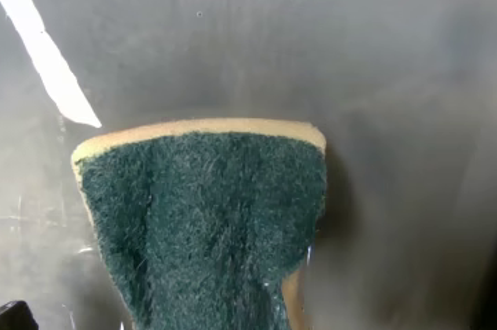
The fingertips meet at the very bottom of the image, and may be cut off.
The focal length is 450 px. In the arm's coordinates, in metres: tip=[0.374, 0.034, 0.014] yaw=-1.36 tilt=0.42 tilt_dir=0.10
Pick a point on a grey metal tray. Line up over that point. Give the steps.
Grey metal tray: at (371, 84)
Going straight down, the gripper lands at: (256, 325)
Error right in the picture ≈ 0.029 m
Error up in the picture ≈ 0.054 m
Picture right, in the arm's axes = (cos(yaw), sin(yaw)) = (cos(-1.36), sin(-1.36)) = (0.209, -0.978)
Picture up, in the arm's axes = (-sin(yaw), cos(yaw)) = (0.978, 0.209)
Move = error right × picture right + error up × picture up = 0.029 × (0.209, -0.978) + 0.054 × (0.978, 0.209) = (0.059, -0.017) m
Target = tip + move = (0.374, 0.034) + (0.059, -0.017) = (0.433, 0.017) m
Distance to move = √(0.059² + (-0.017)²) = 0.061 m
Lined up already (within 0.02 m)? 0.061 ≥ 0.02, so no
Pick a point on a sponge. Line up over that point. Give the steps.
Sponge: at (207, 264)
Going straight down, the gripper lands at: (256, 325)
Error right in the picture ≈ -0.010 m
Error up in the picture ≈ 0.014 m
Picture right, in the arm's axes = (cos(yaw), sin(yaw)) = (cos(-1.36), sin(-1.36)) = (0.209, -0.978)
Picture up, in the arm's axes = (-sin(yaw), cos(yaw)) = (0.978, 0.209)
Move = error right × picture right + error up × picture up = -0.010 × (0.209, -0.978) + 0.014 × (0.978, 0.209) = (0.012, 0.013) m
Target = tip + move = (0.374, 0.034) + (0.012, 0.013) = (0.386, 0.047) m
Distance to move = √(0.012² + 0.013²) = 0.018 m
Lined up already (within 0.02 m)? 0.018 < 0.02, so yes
